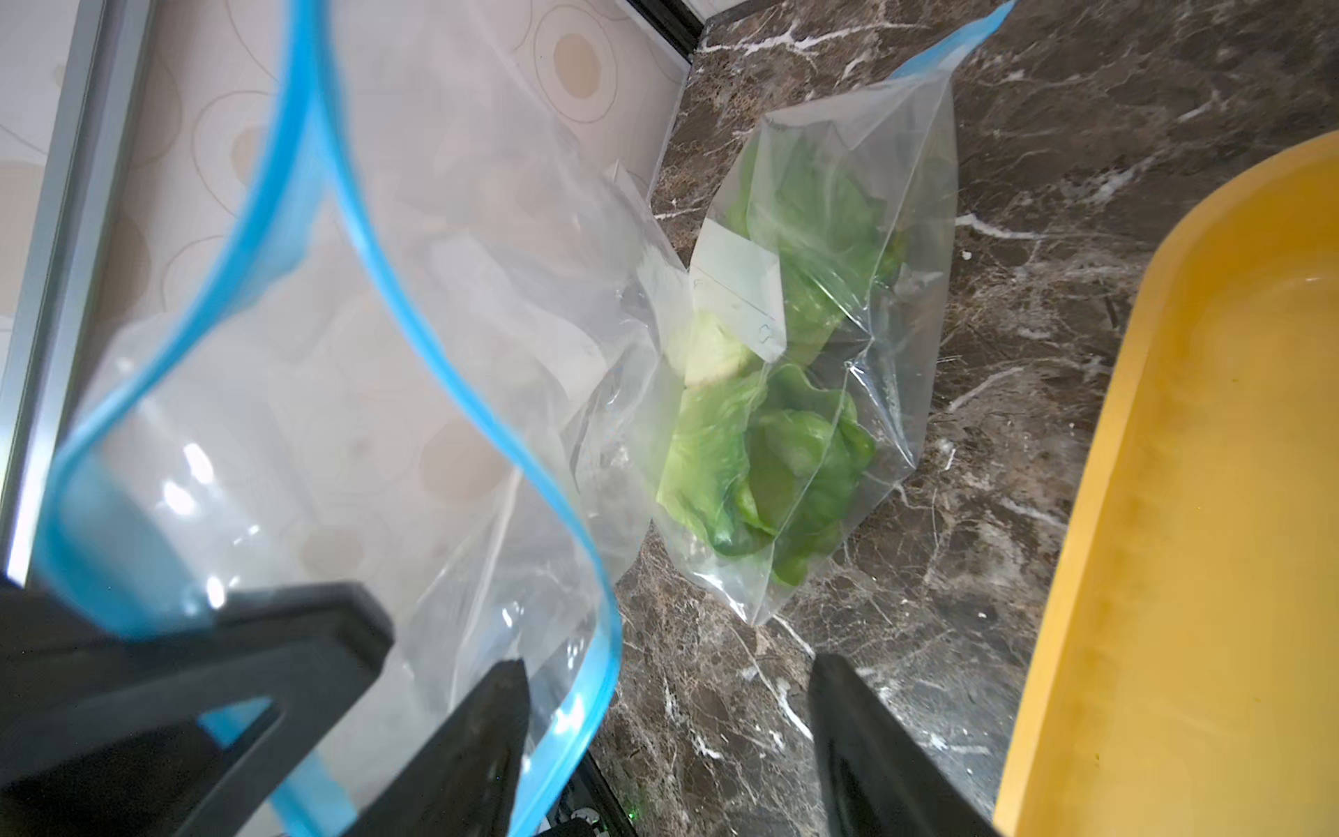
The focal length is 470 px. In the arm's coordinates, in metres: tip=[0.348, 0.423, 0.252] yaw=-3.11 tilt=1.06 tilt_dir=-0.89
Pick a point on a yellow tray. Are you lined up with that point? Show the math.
Yellow tray: pixel (1178, 727)
Going straight down, the gripper lands at: (995, 618)
Offset right in the picture: about 0.059 m
Offset up in the picture: about -0.036 m
Picture right, in the arm's axes = (cos(yaw), sin(yaw)) = (cos(-3.11), sin(-3.11)) = (-1.000, -0.032)
Picture up, in the arm's axes = (-sin(yaw), cos(yaw)) = (0.032, -1.000)
Move = offset right * picture right + offset up * picture up = 0.059 * (-1.000, -0.032) + (-0.036) * (0.032, -1.000) = (-0.060, 0.034) m
Goal = tip + move = (0.348, 0.423) + (-0.060, 0.034) = (0.288, 0.457) m
Distance to move = sqrt((-0.060)^2 + 0.034^2) = 0.069 m
Lined up (within 0.02 m)? 0.069 >= 0.02, so no
